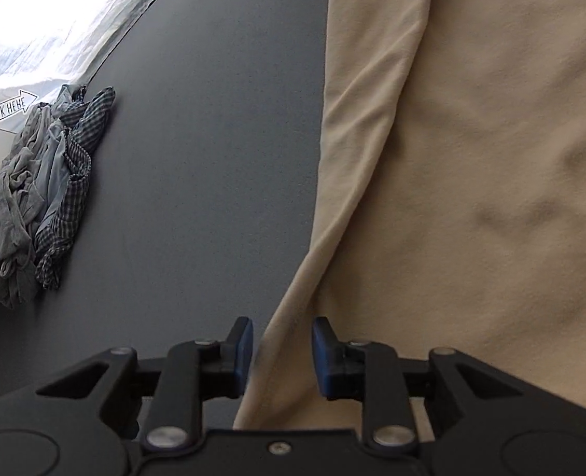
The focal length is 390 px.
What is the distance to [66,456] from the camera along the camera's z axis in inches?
1.77

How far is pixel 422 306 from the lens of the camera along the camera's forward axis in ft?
0.504

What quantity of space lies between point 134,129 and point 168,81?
0.078 metres

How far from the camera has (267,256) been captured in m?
0.229

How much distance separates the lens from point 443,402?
73 millimetres

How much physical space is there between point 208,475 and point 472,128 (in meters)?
0.165

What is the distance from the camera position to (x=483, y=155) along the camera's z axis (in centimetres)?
15.0

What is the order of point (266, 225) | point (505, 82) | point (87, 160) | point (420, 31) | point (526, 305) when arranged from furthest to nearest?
point (87, 160), point (266, 225), point (420, 31), point (505, 82), point (526, 305)

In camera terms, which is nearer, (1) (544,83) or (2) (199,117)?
(1) (544,83)

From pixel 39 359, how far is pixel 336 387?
64.4 cm

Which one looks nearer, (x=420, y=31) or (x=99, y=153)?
(x=420, y=31)

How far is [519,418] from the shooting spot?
0.179ft

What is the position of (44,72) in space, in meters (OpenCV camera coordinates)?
(-0.575, -0.383, 0.699)

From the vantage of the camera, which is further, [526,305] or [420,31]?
[420,31]

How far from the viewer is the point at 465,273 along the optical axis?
0.145 metres

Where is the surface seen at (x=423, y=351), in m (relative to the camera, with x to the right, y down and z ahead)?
(0.054, 0.046, 0.147)

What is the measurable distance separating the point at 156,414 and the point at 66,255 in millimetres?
552

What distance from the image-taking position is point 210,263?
26.4 cm

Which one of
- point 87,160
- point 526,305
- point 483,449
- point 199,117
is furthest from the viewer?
point 87,160

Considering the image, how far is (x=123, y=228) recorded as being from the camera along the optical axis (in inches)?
15.02

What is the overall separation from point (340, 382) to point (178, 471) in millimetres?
52

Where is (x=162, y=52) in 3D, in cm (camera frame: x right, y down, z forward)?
(-17.2, -24.6, 45.0)

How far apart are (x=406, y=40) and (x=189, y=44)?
1.010 ft
